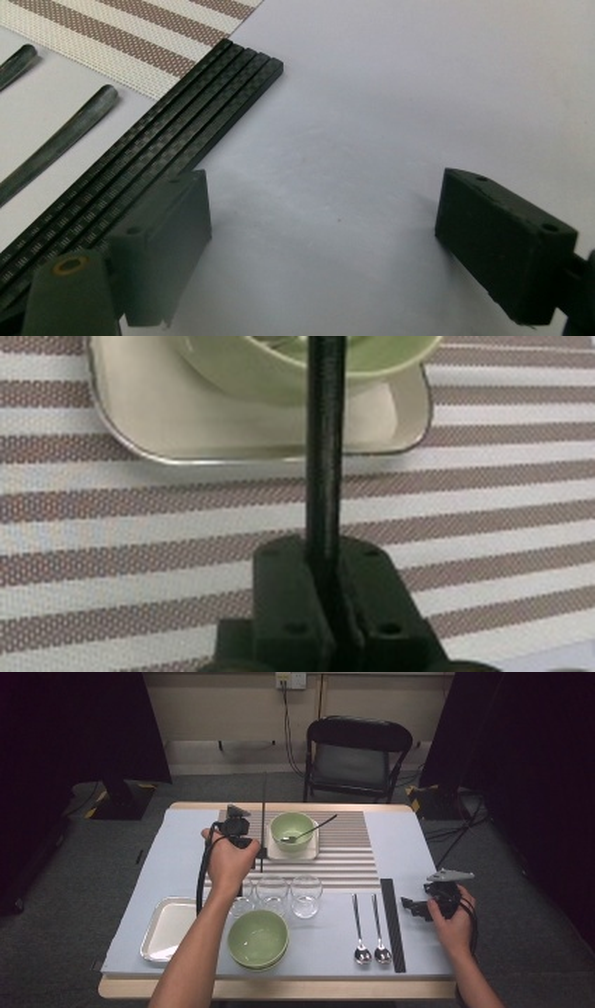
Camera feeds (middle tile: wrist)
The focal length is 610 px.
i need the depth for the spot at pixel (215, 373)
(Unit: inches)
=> Somewhere near 8.9 inches.
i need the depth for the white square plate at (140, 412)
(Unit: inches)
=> Somewhere near 9.4 inches.
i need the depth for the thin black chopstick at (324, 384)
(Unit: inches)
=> Somewhere near 3.6 inches.
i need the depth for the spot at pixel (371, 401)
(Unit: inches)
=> Somewhere near 11.5 inches.
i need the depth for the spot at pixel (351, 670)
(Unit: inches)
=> Somewhere near 3.2 inches.
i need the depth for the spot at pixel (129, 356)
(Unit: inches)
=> Somewhere near 9.7 inches.
